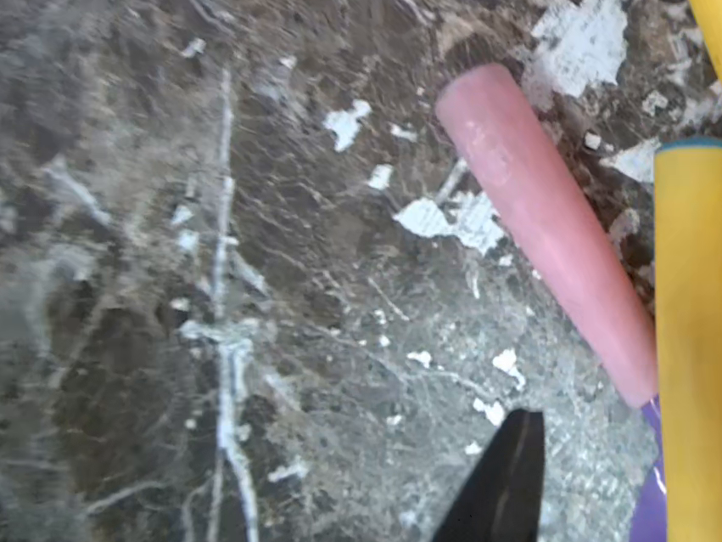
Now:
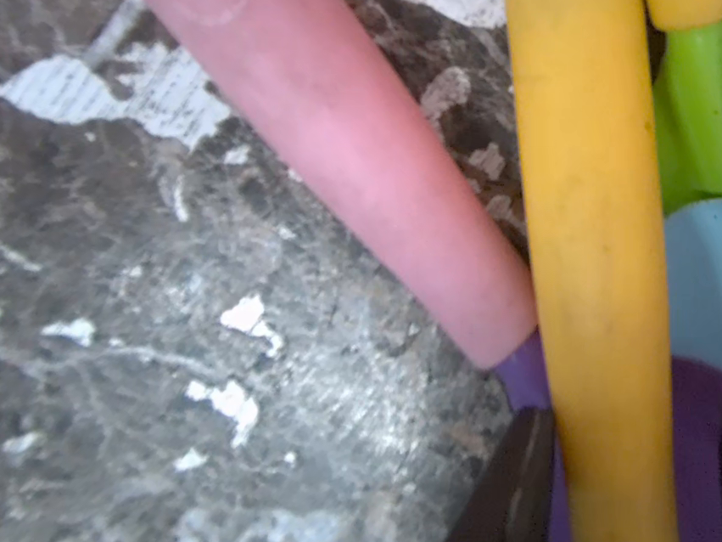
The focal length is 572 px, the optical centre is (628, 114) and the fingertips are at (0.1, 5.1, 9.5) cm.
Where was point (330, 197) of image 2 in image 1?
[553, 289]
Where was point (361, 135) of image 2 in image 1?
[564, 249]
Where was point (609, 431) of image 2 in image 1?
[696, 467]
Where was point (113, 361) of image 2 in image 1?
[438, 379]
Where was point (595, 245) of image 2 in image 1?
[693, 333]
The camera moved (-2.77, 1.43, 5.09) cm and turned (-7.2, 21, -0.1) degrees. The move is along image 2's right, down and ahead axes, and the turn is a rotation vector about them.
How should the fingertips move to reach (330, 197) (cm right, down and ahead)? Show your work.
In image 1: (553, 289)
Lens distortion: small, but non-square pixels can throw off triangulation
Depth ≈ 9.7 cm
Right of the camera = (x - centre x) · depth / focal length = (330 - 628) · 9.7 / 572 = -5.1 cm
Down from the camera = (y - centre y) · depth / focal length = (197 - 114) · 9.7 / 572 = 1.4 cm
Offset = (right, down, depth) - fingertips = (-5.1, 1.4, 9.7) - (0.1, 5.1, 9.5) = (-5.2, -3.7, 0.2) cm
Between the fingers? no
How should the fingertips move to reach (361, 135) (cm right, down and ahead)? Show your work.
In image 1: (564, 249)
Lens distortion: small, but non-square pixels can throw off triangulation
Depth ≈ 9.5 cm
Right of the camera = (x - centre x) · depth / focal length = (361 - 628) · 9.5 / 572 = -4.4 cm
Down from the camera = (y - centre y) · depth / focal length = (135 - 114) · 9.5 / 572 = 0.3 cm
Offset = (right, down, depth) - fingertips = (-4.4, 0.3, 9.5) - (0.1, 5.1, 9.5) = (-4.5, -4.8, 0.0) cm
Between the fingers? no
